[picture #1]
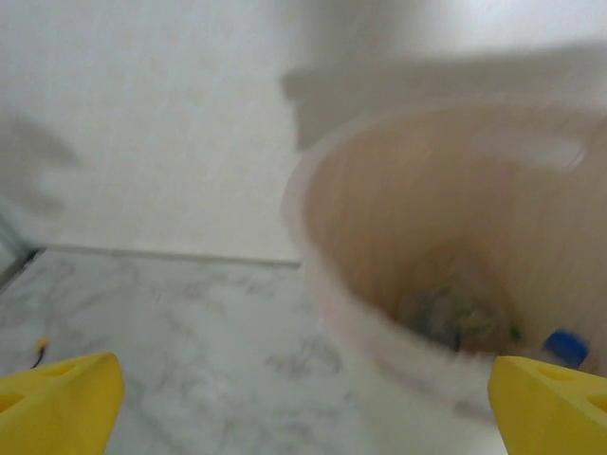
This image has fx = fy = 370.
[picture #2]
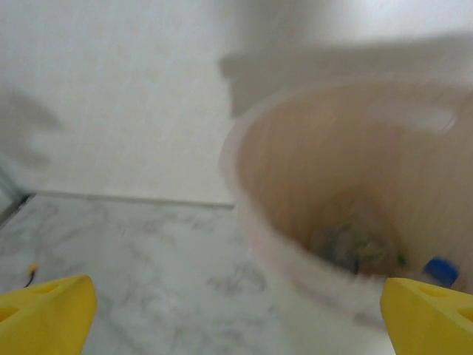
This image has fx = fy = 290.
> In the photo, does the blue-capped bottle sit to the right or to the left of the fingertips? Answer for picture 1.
Right
